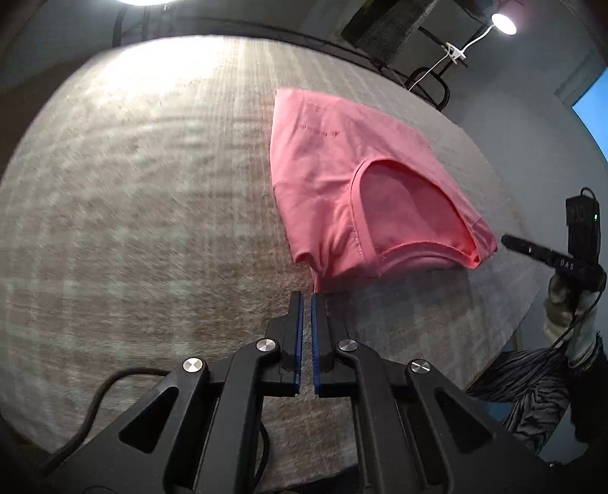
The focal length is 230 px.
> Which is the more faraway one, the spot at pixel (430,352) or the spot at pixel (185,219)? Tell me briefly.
The spot at pixel (430,352) is farther.
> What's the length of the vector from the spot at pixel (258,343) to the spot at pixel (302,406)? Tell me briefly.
Best guess: 9.0 centimetres.
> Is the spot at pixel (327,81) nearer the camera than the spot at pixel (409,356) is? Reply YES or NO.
NO.
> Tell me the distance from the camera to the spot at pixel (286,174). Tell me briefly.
It's 19.8 centimetres away.
